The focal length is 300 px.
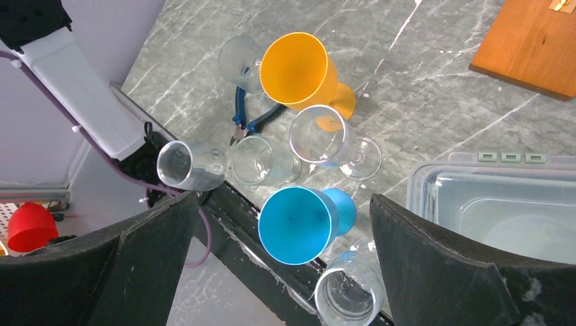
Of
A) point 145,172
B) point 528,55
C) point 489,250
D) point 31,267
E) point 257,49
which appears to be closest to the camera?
point 31,267

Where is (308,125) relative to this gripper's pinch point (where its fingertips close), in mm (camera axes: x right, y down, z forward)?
(20, -52, 128)

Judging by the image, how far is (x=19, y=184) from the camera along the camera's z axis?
668 mm

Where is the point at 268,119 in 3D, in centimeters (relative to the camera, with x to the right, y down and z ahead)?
(-4.4, -7.4, 52.1)

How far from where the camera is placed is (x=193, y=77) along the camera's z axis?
1.985 feet

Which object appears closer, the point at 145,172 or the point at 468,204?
the point at 468,204

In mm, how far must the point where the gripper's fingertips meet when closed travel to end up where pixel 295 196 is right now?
204

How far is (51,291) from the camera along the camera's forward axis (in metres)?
0.061

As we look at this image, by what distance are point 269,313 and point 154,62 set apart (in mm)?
571

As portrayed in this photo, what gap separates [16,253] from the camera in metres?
0.644

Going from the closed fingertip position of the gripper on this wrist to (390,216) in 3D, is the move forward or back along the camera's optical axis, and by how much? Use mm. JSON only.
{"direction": "back", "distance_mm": 32}

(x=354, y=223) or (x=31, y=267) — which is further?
(x=354, y=223)

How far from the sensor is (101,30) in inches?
24.35

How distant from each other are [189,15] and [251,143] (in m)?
0.396

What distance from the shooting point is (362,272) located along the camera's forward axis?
0.905 ft

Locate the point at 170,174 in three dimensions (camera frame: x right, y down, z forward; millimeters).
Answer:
(-160, 17, 382)

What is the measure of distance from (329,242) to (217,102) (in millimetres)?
384

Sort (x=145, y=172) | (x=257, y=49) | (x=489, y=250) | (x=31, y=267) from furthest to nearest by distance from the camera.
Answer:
(x=257, y=49) > (x=145, y=172) > (x=489, y=250) > (x=31, y=267)

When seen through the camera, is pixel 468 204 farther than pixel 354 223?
No

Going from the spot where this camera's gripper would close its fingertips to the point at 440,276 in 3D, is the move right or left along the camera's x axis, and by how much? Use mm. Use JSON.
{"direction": "right", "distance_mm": 44}

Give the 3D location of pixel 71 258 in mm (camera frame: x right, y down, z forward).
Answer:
(-50, 22, 66)

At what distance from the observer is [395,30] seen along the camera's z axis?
45.5 centimetres

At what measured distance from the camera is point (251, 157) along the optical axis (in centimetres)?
41.3

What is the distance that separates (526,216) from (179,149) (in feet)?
1.474

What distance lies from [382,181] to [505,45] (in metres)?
0.239

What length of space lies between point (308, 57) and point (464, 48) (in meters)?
0.231

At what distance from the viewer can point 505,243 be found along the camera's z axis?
37.4 cm
